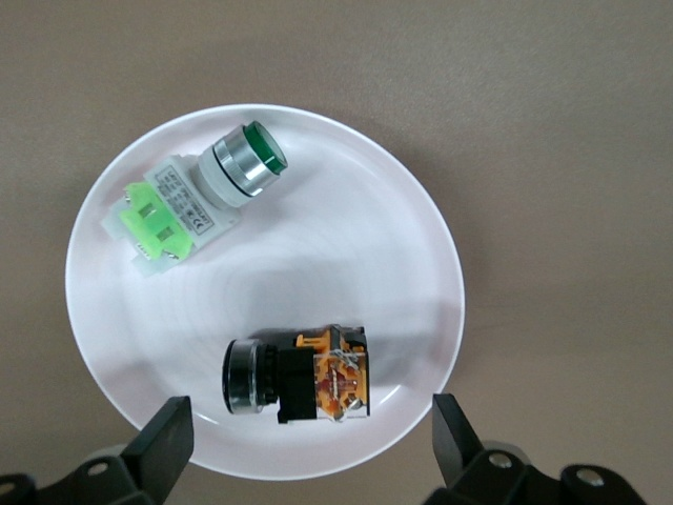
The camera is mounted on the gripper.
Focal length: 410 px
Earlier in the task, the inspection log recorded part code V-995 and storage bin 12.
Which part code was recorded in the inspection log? The part code recorded in the inspection log was V-995.
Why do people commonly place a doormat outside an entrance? People place a doormat there so that dirt and moisture can be wiped from shoes before entering.
How far is the orange switch seen at x=298, y=374 from me, looking through this camera? Looks like 18.4 cm.
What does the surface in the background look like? A plain, brownish surface
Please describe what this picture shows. Two push-button switches, one with green parts and one with black and orange parts, lie on a white plate on a brownish surface, with two dark gripper fingers at the lower edge.
Hey, which is nearer the camera, the surface at x=456, y=420 or the surface at x=120, y=73? The surface at x=456, y=420 is nearer.
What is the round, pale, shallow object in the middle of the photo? It is a plate.
